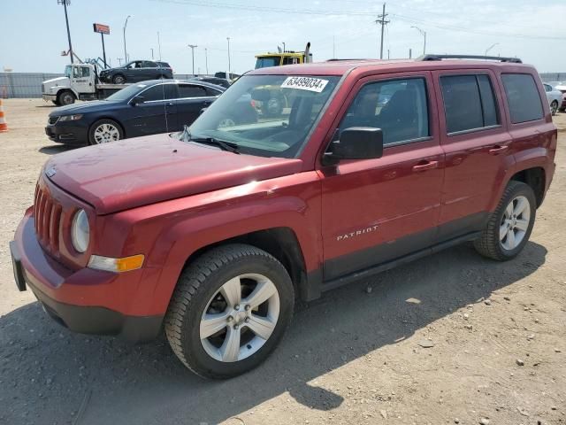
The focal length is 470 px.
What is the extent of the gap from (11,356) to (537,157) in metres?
4.68

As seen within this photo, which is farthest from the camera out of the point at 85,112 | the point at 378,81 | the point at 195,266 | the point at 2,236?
the point at 85,112

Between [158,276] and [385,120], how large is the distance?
197 cm

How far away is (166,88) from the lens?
35.0 ft

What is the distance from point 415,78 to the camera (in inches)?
141

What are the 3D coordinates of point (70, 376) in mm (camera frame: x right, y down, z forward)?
(-1326, 1023, 2900)

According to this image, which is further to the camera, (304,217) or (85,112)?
(85,112)

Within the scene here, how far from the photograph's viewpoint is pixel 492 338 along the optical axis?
3.35 meters

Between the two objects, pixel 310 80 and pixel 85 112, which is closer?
pixel 310 80

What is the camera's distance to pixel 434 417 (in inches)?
102

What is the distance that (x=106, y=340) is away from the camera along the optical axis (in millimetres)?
3268

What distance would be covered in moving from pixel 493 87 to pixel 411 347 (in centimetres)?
245

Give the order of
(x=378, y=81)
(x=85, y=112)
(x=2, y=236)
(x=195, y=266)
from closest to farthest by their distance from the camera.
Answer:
1. (x=195, y=266)
2. (x=378, y=81)
3. (x=2, y=236)
4. (x=85, y=112)

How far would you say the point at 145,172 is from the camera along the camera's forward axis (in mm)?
2730

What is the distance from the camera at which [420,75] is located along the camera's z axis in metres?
3.60

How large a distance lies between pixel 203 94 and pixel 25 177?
482 centimetres

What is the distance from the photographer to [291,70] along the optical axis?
366cm

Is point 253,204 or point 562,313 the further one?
point 562,313

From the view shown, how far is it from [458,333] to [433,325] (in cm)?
18

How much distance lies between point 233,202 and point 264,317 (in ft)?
2.75

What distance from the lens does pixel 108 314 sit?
241 cm

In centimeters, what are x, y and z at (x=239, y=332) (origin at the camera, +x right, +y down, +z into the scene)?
(-27, 73, 285)

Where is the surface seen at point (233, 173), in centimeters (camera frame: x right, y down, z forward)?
(-29, -22, 272)
